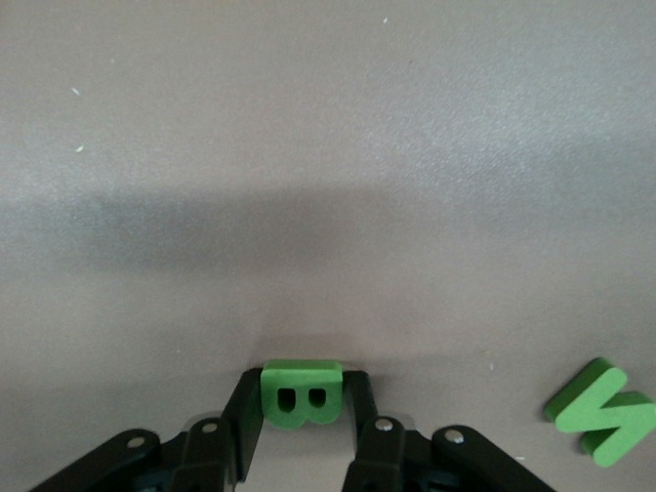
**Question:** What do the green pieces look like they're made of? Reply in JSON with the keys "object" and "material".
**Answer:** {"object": "green pieces", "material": "probably foam or plastic"}

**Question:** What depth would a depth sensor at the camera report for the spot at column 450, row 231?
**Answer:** Roughly 14.7 cm

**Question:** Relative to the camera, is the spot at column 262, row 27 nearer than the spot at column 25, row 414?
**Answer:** Yes

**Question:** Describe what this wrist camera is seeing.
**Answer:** A black two-fingered gripper at the bottom of the view is holding a green piece shaped like the letter B. Another green, zigzag-shaped letter lies at the lower right on a plain greyish surface. The rest of the surface is mostly empty, apart from a few tiny pale specks.

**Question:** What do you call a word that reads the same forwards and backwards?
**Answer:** A palindrome

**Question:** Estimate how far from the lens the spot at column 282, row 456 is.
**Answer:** Roughly 16.2 cm

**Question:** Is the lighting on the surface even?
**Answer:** No, there is a soft dark band of shadow across the surface and a paler sheen at the upper right.

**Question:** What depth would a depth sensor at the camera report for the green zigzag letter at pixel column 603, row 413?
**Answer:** Roughly 14.7 cm

